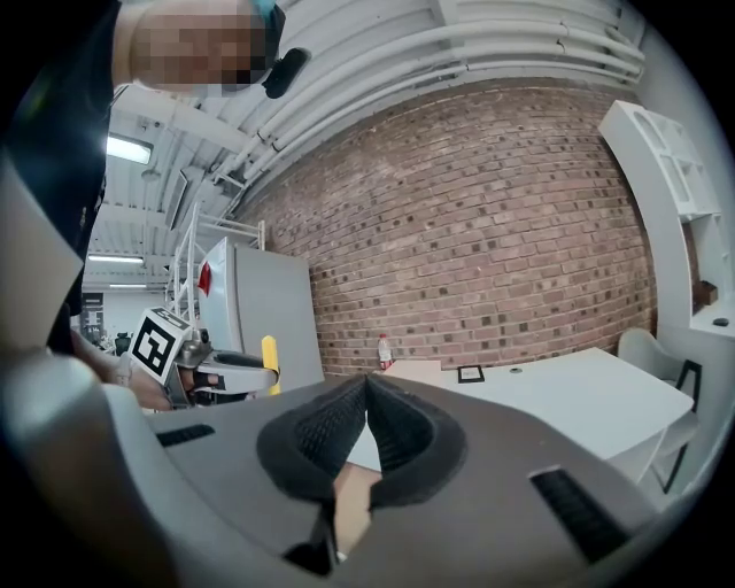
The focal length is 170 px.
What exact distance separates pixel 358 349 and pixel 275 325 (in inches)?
20.41

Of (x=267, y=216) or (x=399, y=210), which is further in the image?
(x=267, y=216)

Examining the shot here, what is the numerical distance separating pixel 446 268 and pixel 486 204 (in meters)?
0.397

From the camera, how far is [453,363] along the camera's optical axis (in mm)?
808

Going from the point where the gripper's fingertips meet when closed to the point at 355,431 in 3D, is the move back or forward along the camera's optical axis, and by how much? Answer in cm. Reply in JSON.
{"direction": "back", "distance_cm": 2.1}

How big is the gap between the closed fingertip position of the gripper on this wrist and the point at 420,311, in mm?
834

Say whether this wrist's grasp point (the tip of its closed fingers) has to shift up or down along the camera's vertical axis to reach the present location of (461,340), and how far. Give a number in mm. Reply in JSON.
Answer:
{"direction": "down", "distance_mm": 199}

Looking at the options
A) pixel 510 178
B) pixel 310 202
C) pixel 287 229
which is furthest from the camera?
pixel 287 229

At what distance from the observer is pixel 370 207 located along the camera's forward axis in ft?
3.318

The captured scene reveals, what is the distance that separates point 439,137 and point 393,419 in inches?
51.73

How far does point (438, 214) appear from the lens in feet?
2.752

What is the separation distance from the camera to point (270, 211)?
148.0 centimetres

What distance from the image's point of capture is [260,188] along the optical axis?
1.606m

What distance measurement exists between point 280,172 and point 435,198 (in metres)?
1.557

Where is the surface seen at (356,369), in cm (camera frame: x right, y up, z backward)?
(-7.4, -50.9, -106.1)

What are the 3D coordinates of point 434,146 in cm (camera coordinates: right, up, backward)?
(40.2, 87.2, -82.2)

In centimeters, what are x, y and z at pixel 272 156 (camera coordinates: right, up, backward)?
(-82.9, 117.0, -116.5)

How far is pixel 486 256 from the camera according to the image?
74.1 centimetres

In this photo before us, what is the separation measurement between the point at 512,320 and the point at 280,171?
7.295 ft

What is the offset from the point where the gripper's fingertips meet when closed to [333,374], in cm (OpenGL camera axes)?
(-23.7, -54.5, -103.6)

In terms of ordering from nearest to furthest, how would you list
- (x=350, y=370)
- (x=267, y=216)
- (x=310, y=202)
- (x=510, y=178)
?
1. (x=510, y=178)
2. (x=350, y=370)
3. (x=310, y=202)
4. (x=267, y=216)

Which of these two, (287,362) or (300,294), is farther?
(300,294)

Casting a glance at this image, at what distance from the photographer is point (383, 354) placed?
2.967 ft

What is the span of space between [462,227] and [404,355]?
74.9 cm

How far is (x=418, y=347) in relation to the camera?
89.1 centimetres

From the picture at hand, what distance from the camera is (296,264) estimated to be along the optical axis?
1.042 metres
